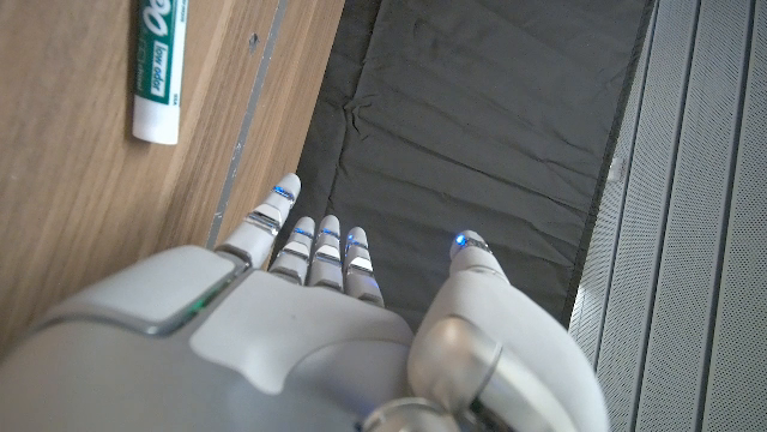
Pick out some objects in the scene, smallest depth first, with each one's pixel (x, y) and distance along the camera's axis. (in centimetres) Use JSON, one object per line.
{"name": "green white marker", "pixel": [162, 28], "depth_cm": 11.9}
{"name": "black fabric sheet", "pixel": [433, 121], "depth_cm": 70.0}

